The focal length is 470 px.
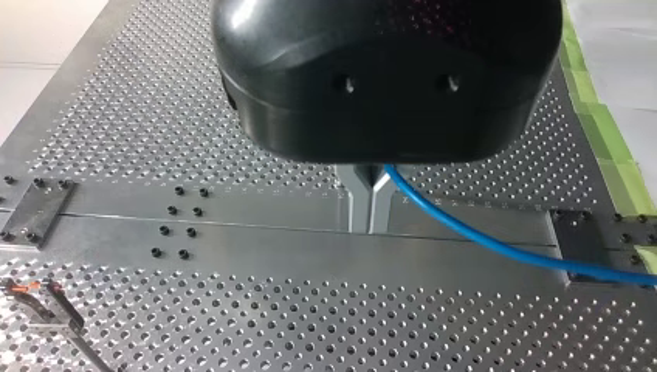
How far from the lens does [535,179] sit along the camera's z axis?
60.2 cm

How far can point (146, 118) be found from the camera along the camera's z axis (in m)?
0.66

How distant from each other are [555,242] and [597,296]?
0.237ft

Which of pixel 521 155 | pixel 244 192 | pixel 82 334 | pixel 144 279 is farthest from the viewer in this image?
pixel 521 155

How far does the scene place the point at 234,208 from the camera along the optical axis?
562mm

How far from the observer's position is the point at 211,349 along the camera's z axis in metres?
0.45

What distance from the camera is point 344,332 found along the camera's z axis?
464 millimetres

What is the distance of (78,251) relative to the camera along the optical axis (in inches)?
20.44

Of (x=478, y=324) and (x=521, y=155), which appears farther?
(x=521, y=155)

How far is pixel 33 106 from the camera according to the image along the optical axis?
0.67 metres

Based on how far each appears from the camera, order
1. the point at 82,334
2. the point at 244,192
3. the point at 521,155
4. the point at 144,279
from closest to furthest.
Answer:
the point at 82,334
the point at 144,279
the point at 244,192
the point at 521,155

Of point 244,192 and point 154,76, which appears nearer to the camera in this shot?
point 244,192

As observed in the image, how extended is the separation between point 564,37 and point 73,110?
796 mm

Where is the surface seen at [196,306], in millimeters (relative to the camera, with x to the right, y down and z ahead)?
(-140, 107, 479)

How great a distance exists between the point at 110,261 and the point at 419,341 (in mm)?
337

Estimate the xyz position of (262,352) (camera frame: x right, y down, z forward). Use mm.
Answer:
(-68, 145, 449)

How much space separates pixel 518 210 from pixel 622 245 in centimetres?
11.7

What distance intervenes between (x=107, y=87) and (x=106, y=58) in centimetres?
8.0

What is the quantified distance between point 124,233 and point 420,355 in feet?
1.15

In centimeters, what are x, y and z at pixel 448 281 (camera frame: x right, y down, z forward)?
(12.3, 8.6, 50.4)

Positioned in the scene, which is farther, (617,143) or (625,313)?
(617,143)

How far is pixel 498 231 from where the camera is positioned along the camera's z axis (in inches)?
21.52

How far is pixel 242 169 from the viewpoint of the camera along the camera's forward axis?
0.60 m
